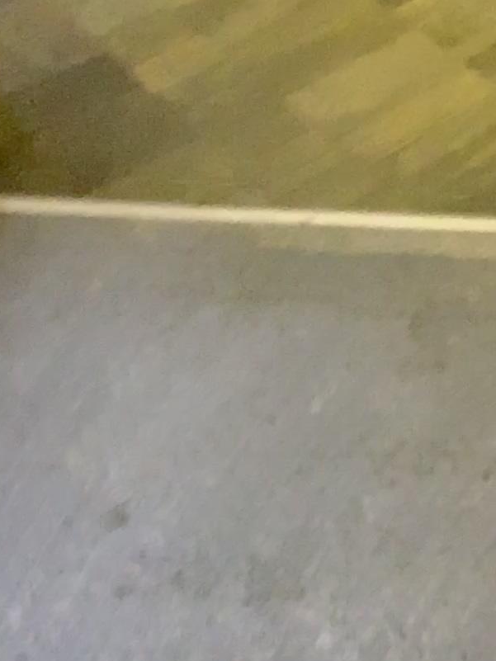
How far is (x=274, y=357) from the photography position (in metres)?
2.99

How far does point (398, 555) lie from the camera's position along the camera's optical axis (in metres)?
2.24

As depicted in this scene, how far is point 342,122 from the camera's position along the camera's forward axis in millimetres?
4252

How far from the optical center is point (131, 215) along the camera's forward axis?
12.4 ft

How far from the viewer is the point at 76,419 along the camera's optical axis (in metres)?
2.71

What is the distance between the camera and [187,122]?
166 inches

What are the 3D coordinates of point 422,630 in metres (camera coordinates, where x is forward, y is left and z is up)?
(2.06, -0.28, -0.48)

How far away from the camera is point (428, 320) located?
3186 millimetres

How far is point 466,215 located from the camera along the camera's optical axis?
395cm

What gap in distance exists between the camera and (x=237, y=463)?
2535 mm
